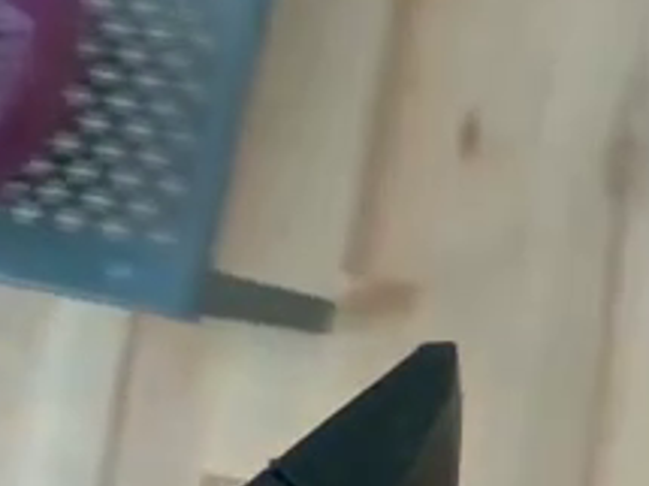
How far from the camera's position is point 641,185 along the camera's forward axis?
1.288 ft

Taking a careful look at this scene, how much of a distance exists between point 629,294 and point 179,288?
186mm

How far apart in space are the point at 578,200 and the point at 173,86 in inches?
7.01

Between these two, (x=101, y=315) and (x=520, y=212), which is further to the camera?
(x=101, y=315)

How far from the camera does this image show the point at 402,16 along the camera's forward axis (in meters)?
0.439

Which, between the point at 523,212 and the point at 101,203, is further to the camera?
the point at 523,212

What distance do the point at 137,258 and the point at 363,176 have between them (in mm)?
150

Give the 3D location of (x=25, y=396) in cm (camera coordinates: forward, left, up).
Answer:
(47.6, 13.2, -7.0)

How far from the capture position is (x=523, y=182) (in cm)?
41.0

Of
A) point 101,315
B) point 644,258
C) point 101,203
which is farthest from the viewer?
point 101,315

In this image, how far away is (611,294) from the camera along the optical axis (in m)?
0.391

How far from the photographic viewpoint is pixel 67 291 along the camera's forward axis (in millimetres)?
319

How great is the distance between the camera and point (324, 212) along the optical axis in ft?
1.439

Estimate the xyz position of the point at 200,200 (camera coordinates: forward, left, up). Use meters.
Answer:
(0.309, 0.036, 0.013)

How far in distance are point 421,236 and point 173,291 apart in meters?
0.145

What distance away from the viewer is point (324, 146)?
44.3 centimetres

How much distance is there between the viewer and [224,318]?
44.7cm

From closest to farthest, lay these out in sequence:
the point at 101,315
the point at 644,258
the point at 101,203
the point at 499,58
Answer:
1. the point at 101,203
2. the point at 644,258
3. the point at 499,58
4. the point at 101,315

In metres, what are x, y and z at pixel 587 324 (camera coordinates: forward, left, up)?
(0.393, -0.109, -0.034)

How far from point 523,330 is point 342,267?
0.277 feet

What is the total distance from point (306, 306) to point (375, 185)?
6.1 centimetres

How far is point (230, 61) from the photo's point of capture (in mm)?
310

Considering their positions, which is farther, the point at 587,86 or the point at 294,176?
the point at 294,176
